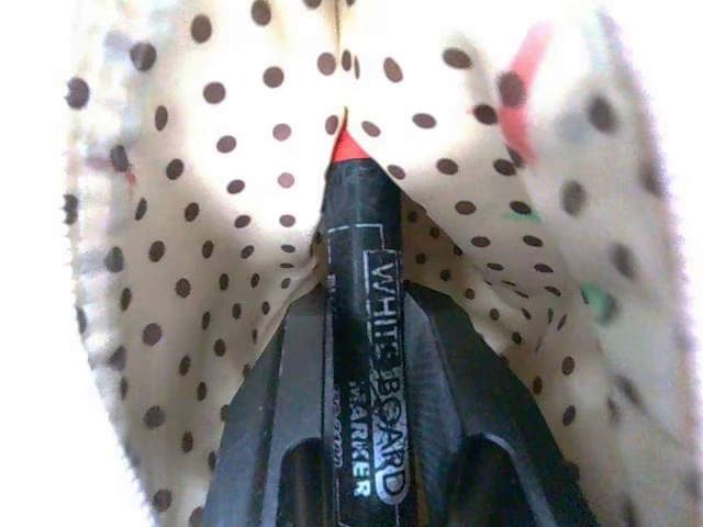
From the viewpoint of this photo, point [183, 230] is 0.075 meters away.
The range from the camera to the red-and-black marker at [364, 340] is 0.086 meters.
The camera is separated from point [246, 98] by 0.075 meters.
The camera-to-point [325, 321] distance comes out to 0.080 meters.
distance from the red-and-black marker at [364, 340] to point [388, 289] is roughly 0.011 meters
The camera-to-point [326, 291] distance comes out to 0.089 meters.
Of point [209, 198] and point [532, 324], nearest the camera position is point [209, 198].
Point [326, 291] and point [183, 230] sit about 0.030 meters from each other.
